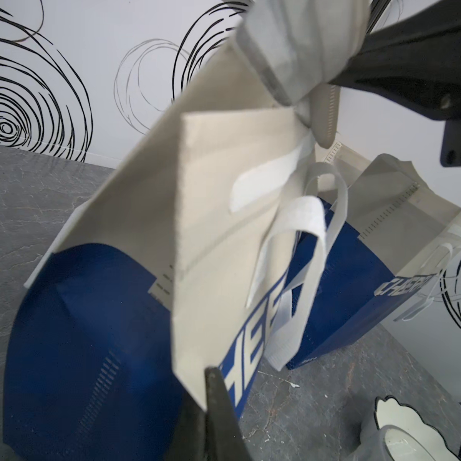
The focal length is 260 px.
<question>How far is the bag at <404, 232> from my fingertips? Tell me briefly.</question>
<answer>About 0.301 m.</answer>
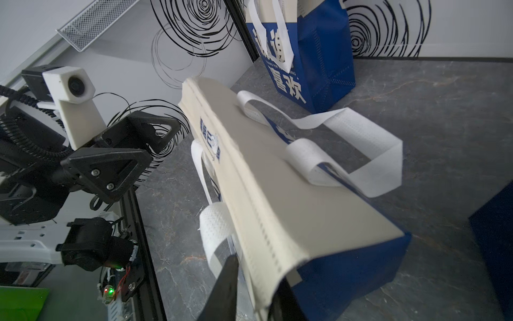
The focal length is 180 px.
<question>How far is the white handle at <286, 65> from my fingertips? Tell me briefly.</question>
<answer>About 0.360 m.</answer>
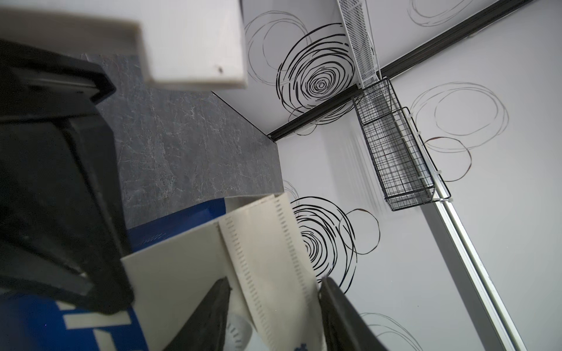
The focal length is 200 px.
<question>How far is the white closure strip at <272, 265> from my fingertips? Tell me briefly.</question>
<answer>About 0.017 m.</answer>
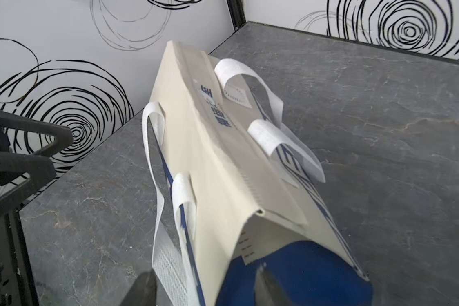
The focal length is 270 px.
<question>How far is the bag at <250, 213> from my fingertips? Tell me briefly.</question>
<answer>About 0.033 m.</answer>
